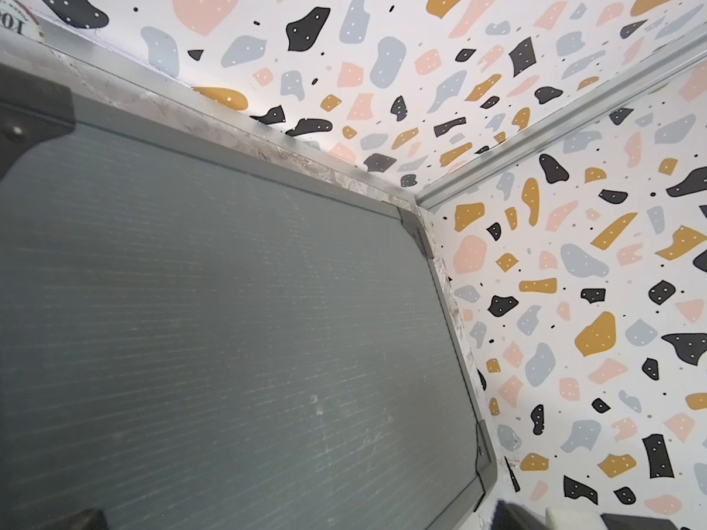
Tell me the distance from the viewpoint to the point at (x=33, y=131). approx. 10.5 centimeters
Of the point at (x=650, y=410) and the point at (x=1, y=355), which is a longer way from the camera? the point at (x=650, y=410)
Find the distance between the point at (x=1, y=355) and the point at (x=33, y=131). approx. 6.2 centimeters
Compare the depth of the point at (x=310, y=460) and the point at (x=1, y=199). Which is farther? the point at (x=310, y=460)
